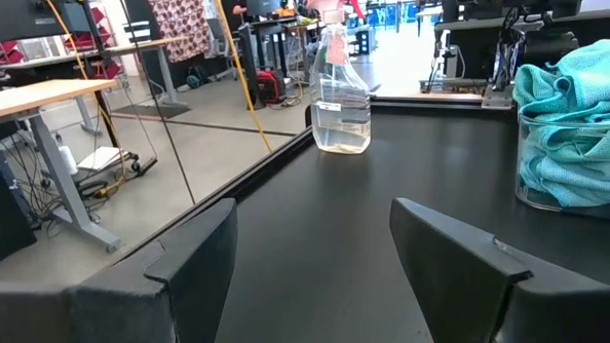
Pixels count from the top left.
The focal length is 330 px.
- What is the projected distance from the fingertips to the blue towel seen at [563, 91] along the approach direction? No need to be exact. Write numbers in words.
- Eleven inches
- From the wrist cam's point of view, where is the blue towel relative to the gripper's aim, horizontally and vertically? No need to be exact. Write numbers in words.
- Right: twelve inches and up: zero inches
